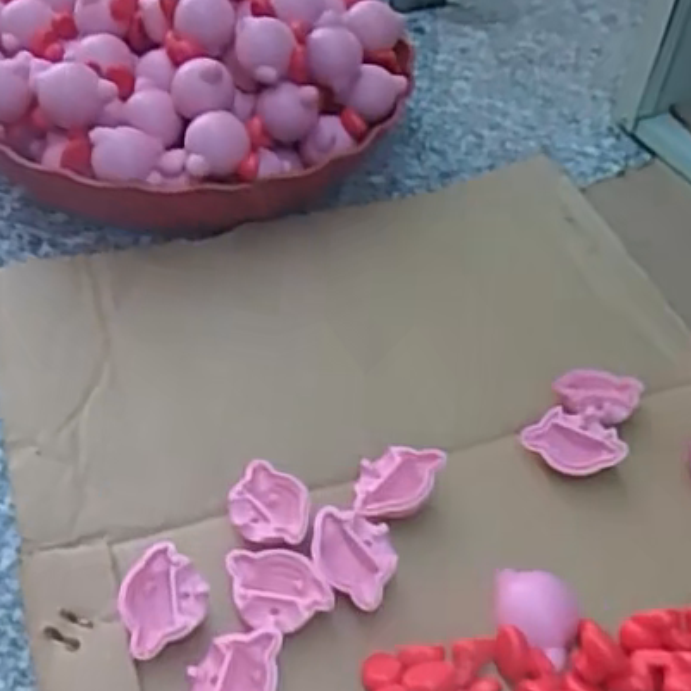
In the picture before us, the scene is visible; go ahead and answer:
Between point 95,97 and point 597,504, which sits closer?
point 597,504

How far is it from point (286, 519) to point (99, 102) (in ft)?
0.703

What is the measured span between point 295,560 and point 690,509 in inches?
5.98

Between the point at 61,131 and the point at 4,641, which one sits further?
the point at 61,131

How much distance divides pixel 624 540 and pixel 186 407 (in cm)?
17.8

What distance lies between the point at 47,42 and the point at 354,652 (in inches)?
12.88

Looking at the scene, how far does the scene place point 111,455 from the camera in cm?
37.9

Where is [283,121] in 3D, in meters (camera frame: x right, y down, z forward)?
(-0.029, -0.104, 0.444)

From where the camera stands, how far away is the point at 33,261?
0.449m

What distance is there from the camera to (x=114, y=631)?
1.059ft

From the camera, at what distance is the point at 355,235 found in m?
0.472

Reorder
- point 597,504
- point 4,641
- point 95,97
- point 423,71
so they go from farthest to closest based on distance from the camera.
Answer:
point 423,71
point 95,97
point 597,504
point 4,641

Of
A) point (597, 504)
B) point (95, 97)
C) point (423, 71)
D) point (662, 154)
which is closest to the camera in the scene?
point (597, 504)

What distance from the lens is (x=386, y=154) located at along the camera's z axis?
20.41 inches

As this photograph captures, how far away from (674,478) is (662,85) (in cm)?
27.6

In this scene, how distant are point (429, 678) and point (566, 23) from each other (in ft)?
1.511

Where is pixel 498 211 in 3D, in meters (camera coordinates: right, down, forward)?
(0.076, -0.067, 0.477)

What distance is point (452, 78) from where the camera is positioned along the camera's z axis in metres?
0.580

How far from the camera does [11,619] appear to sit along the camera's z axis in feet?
1.096

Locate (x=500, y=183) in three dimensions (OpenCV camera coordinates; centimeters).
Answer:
(8.0, -8.3, 49.5)

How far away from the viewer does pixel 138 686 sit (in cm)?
31.1

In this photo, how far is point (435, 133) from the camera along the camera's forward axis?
0.545m
